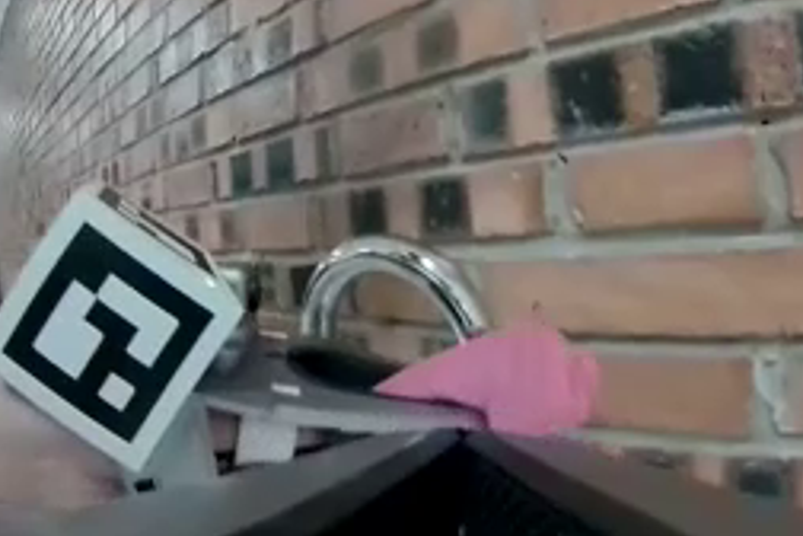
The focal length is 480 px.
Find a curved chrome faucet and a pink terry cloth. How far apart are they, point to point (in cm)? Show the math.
Curved chrome faucet: at (345, 263), depth ≈ 28.3 cm
Pink terry cloth: at (530, 384), depth ≈ 19.9 cm
Offset in the image plane ≈ 10.8 cm
Depth offset = 28.3 − 19.9 = 8.4 cm
Total distance = √(offset in the image plane² + depth offset²) = √(10.8² + 8.4²) = 13.7 cm
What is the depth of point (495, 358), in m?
0.21
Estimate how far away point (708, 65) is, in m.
0.24
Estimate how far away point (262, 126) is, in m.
0.47
